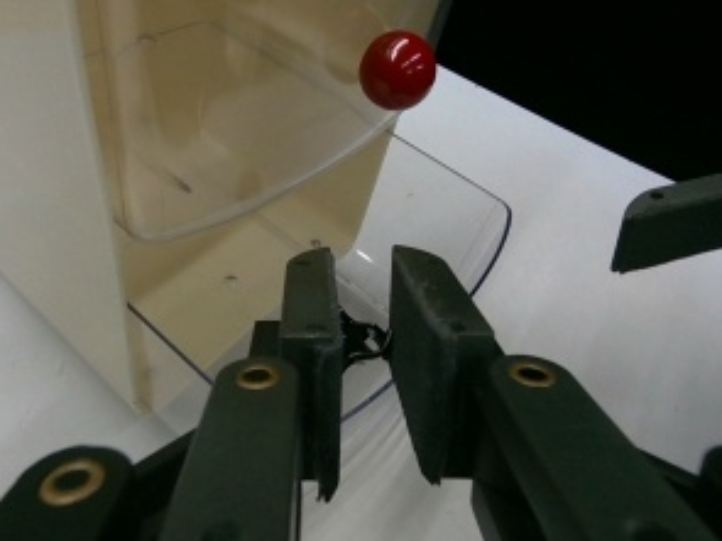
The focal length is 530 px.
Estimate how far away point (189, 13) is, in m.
0.086
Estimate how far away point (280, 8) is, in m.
0.097
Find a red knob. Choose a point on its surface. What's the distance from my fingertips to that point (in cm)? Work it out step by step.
Where the fingertips would meet: at (363, 290), depth ≈ 11.4 cm
Red knob: at (400, 62), depth ≈ 11.4 cm
Forward = object depth − fingertip depth = 11.4 − 11.4 = 0.0 cm
Right of the fingertips ≈ 0.8 cm
Down from the fingertips ≈ -4.9 cm
Straight-line distance = √(forward² + right² + down²) = √(0.0² + 0.8² + (-4.9)²) = 5.0 cm
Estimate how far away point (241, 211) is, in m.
0.133
